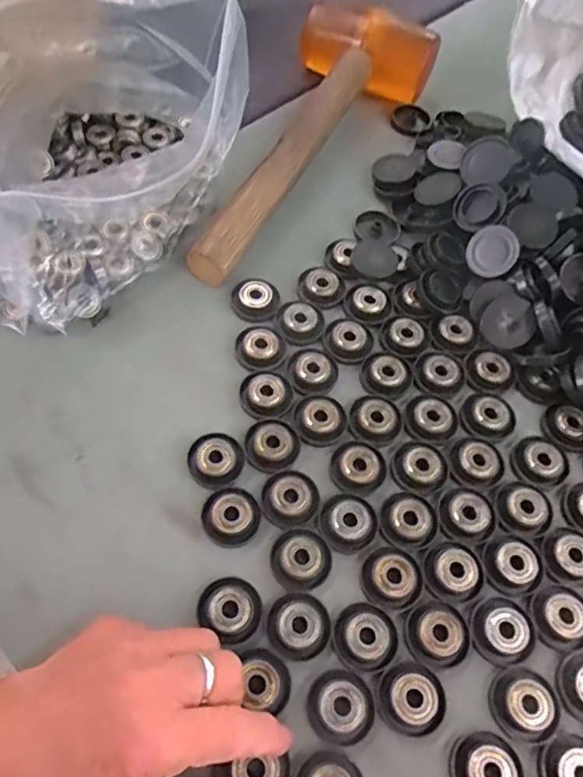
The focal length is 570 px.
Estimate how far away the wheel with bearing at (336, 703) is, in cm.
26.7
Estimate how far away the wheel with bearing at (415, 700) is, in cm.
27.1
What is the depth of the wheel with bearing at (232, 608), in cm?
28.6
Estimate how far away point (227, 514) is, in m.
0.303
